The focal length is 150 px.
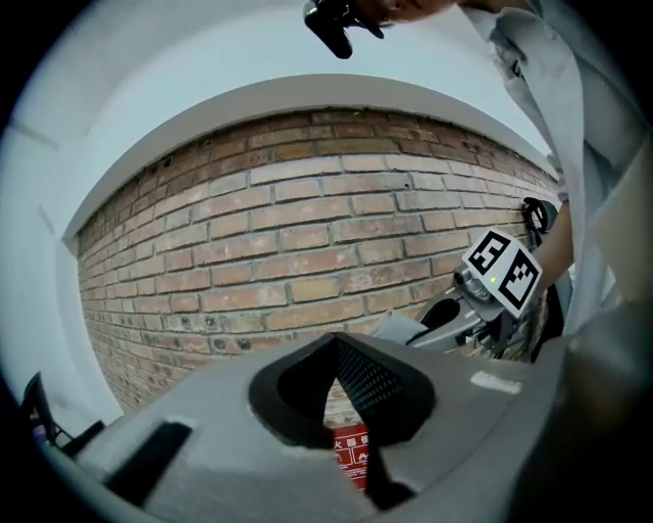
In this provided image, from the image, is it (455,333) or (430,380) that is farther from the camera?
(455,333)

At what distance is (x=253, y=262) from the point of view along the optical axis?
34.0cm

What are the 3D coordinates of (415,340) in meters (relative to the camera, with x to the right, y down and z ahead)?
(0.113, 0.105, 0.172)

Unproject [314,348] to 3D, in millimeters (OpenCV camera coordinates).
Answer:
(-8, 51, 82)

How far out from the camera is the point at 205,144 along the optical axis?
1.100 feet

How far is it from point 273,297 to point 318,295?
0.342ft

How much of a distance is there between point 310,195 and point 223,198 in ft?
0.751

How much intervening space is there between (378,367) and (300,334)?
0.315m

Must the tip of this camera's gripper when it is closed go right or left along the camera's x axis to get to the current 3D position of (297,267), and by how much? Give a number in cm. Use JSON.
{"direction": "left", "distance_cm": 8.0}

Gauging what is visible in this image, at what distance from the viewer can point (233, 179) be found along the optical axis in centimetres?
34.1

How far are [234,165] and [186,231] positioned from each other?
22.3 cm

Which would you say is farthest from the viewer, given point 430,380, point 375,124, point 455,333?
point 375,124

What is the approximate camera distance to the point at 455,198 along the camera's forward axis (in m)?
0.374

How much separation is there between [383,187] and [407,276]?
233mm

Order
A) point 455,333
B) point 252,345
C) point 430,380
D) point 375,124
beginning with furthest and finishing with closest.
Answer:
1. point 375,124
2. point 252,345
3. point 455,333
4. point 430,380

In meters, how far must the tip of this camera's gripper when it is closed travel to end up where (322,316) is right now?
0.246

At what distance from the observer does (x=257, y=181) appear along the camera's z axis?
1.127 ft

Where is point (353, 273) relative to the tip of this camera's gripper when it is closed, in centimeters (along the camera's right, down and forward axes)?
(4.8, -2.3, 24.0)

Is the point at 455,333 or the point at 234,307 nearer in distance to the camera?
the point at 455,333

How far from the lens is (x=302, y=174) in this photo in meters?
0.351

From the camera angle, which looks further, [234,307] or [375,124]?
[375,124]

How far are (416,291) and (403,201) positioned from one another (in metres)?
0.234

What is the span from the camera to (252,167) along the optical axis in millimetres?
344

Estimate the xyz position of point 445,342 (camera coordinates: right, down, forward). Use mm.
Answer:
(143, 102, 150)

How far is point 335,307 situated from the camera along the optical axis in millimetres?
345

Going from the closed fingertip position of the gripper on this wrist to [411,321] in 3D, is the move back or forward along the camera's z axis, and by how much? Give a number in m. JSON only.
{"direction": "forward", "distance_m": 0.066}

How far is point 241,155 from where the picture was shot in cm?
34.2
